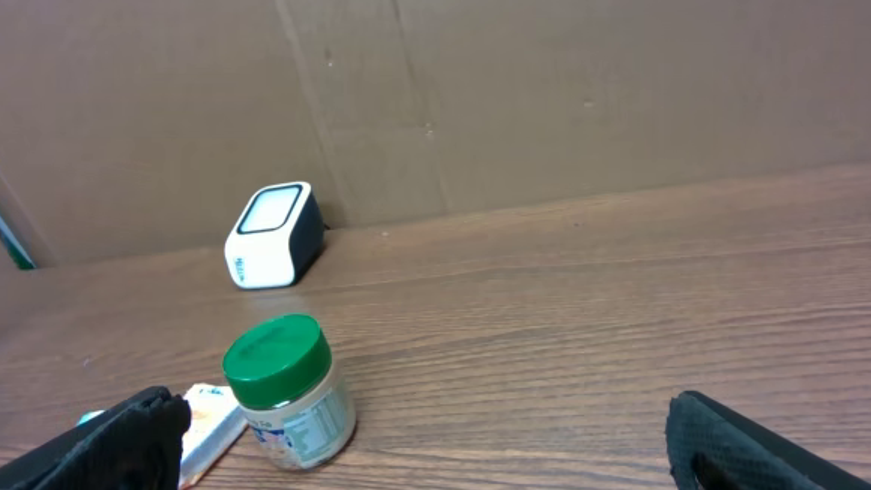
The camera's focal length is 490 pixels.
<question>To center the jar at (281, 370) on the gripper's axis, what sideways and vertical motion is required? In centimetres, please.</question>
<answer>The gripper should go 9.3 cm left and 12.3 cm down.</answer>
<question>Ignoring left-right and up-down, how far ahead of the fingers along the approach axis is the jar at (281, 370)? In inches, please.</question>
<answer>6.2 in more.</answer>
